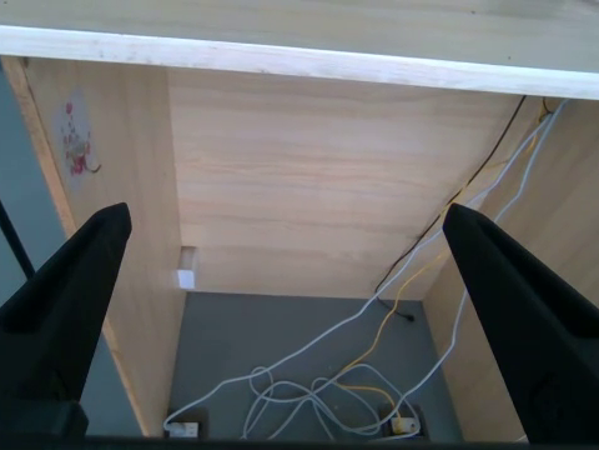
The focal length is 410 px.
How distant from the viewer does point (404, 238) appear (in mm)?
1142

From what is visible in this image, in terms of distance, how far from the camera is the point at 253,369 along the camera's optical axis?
112.6 centimetres

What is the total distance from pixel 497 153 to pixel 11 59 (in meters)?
0.917

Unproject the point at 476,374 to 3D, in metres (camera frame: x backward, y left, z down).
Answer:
(-1.069, -0.432, 0.368)

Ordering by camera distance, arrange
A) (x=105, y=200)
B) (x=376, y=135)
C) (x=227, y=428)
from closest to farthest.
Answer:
(x=105, y=200) → (x=376, y=135) → (x=227, y=428)

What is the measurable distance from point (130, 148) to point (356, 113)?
481 millimetres

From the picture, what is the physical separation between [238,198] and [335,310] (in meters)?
0.494

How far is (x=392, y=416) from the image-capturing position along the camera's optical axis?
43.24 inches

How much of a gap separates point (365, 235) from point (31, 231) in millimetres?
999

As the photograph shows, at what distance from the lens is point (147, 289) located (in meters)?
0.708

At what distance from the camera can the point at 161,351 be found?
0.891 m

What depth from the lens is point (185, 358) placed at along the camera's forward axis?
1114mm

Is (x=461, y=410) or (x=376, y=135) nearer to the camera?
(x=376, y=135)

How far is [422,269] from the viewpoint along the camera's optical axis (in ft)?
4.035

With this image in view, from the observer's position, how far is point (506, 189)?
3.210ft

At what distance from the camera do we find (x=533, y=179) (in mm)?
913

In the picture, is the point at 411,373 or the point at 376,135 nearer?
the point at 376,135

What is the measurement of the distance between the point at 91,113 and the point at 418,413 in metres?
1.075

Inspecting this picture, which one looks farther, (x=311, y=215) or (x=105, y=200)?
(x=311, y=215)

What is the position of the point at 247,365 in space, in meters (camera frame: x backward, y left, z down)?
(-1.128, 0.140, 0.384)

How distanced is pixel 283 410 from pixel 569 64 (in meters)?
1.004

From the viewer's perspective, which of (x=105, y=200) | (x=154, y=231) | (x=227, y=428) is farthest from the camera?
(x=227, y=428)

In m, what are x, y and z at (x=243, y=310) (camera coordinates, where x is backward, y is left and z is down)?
(-1.228, 0.163, 0.255)
